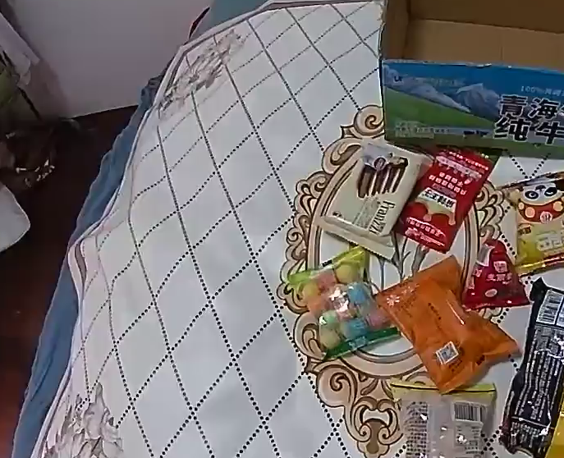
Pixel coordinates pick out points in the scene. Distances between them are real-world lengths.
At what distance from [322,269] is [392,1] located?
11.50 inches

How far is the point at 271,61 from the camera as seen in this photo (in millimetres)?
610

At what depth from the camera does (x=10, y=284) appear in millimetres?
1699

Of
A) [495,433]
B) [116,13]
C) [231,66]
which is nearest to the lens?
[495,433]

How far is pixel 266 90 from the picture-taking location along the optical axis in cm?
57.6

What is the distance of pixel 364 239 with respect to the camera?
44.0 cm

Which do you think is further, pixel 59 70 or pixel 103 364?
pixel 59 70

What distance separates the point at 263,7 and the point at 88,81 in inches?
57.01

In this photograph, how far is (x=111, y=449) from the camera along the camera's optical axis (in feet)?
1.399

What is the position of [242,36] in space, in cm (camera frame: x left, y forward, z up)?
(6.8, 67.1, 26.6)

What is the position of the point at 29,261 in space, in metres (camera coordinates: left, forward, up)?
(0.960, 1.728, -0.071)

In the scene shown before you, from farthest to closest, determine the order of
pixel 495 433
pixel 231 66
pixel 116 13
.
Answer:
pixel 116 13
pixel 231 66
pixel 495 433

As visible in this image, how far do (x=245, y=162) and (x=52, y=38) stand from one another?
64.44 inches

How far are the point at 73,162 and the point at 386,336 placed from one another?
72.98 inches

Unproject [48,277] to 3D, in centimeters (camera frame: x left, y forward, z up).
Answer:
(83.4, 164.9, -12.7)

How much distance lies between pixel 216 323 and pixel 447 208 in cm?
23.3

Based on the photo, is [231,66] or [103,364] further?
[231,66]

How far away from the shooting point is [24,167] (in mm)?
1949

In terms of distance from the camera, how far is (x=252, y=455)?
0.390 m

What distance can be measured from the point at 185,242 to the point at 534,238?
32.4cm

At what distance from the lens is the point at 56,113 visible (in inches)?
82.78

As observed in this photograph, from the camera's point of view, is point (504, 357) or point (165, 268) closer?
point (504, 357)

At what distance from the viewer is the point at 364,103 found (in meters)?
0.529
